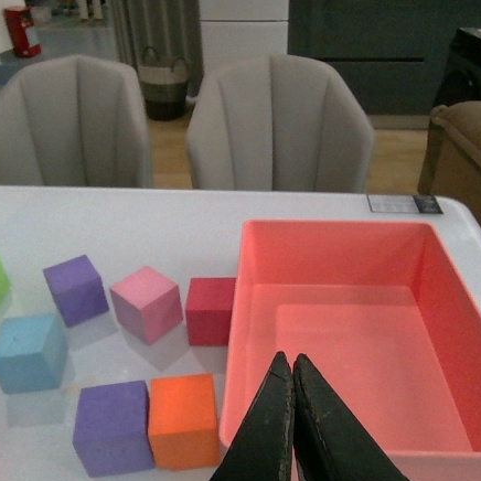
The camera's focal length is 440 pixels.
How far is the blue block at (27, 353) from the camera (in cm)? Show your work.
Actual size ~ 8.2 cm
Opposite edges: (24, 316), (31, 391)
Size in pixels = sqrt((31 - 24)**2 + (391 - 316)**2) = 75 px
Distance = focal length * actual size / size in pixels = 440 * 8.2 / 75 = 48.1 cm
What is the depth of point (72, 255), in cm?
69.7
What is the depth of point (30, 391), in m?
0.48
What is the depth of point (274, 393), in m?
0.08
